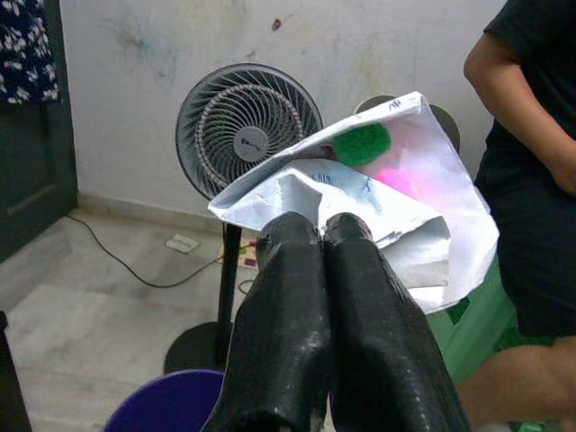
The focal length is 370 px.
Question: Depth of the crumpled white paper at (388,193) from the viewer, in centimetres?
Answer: 12.4

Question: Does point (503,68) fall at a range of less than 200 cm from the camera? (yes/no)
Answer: Yes.

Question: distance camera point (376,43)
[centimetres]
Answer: 119.3

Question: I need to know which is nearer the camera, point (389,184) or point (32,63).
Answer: point (389,184)

